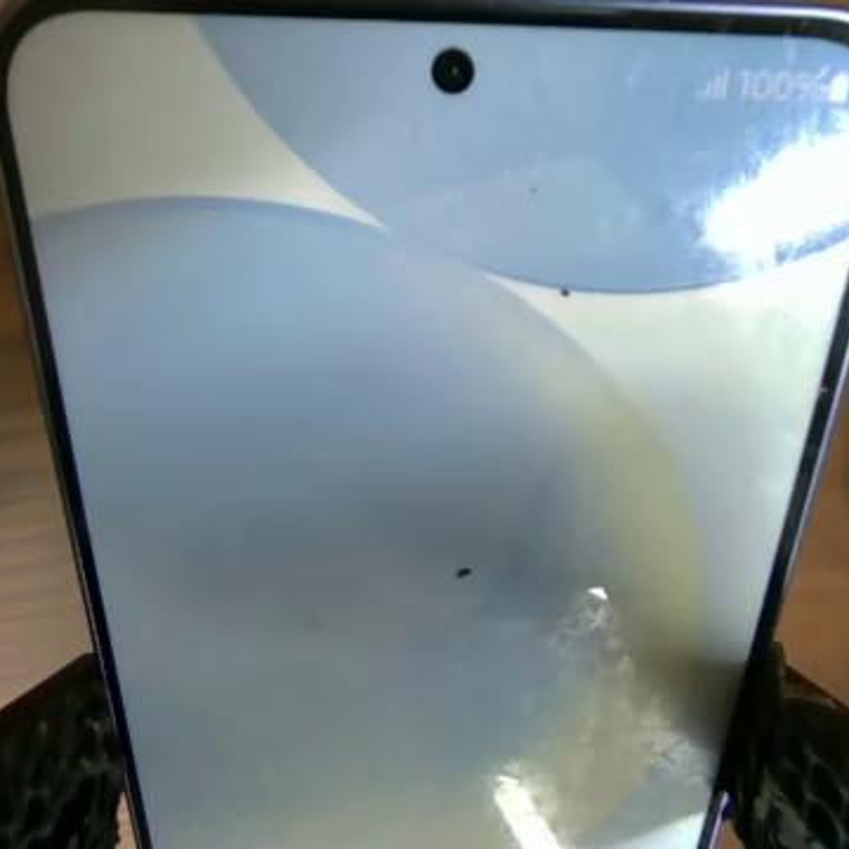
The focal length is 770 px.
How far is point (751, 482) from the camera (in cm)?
7.6
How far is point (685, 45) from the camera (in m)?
0.060
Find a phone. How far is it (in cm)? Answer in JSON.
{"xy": [446, 246], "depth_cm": 6.7}
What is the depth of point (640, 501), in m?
0.077
